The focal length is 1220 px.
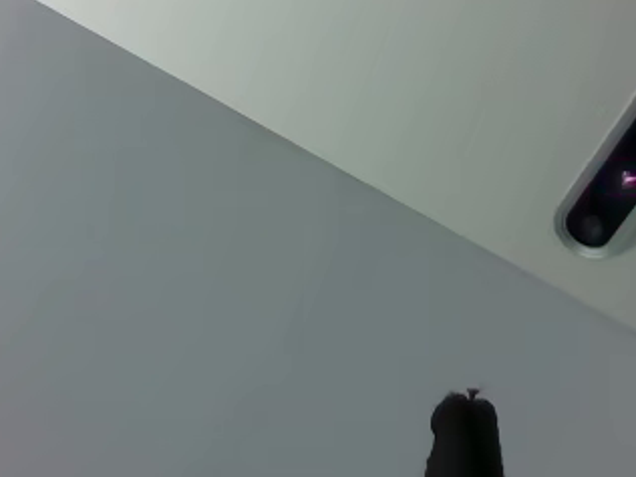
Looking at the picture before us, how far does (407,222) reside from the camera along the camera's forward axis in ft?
2.80

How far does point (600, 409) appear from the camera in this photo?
0.83 m

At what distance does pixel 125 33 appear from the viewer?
9.747ft

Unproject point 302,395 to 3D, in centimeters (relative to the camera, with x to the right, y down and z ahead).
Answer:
(-1.1, 10.9, 85.7)

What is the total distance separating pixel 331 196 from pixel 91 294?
0.623ft

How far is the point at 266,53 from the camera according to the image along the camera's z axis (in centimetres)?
286.3

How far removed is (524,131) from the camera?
8.894 ft

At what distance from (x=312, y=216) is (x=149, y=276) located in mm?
126

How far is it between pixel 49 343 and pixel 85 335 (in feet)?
0.10

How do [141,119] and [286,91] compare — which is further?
[286,91]

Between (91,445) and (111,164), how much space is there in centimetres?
20.6

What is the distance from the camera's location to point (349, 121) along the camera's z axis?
9.218 ft

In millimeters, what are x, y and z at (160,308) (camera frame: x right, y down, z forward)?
(-113, 51, 876)

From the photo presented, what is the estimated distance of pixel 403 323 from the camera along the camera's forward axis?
33.39 inches

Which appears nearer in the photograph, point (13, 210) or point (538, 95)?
point (13, 210)

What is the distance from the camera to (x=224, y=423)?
86.5 centimetres

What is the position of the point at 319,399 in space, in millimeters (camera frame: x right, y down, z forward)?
(0, 111, 855)

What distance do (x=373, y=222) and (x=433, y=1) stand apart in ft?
6.51

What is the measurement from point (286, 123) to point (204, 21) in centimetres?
32.8

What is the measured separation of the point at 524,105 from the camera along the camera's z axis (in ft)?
8.89
